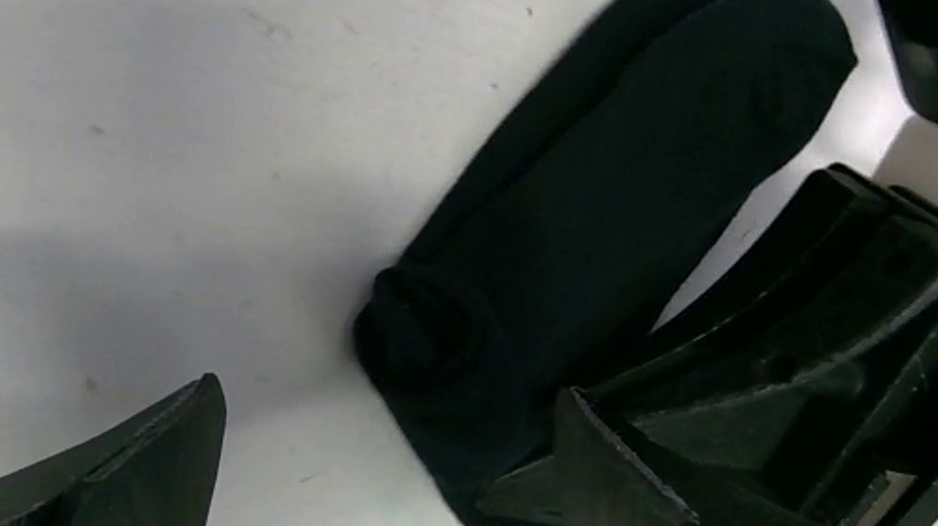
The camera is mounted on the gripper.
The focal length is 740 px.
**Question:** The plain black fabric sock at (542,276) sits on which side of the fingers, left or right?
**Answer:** Right

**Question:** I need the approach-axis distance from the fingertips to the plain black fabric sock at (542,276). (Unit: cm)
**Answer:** About 4.4 cm

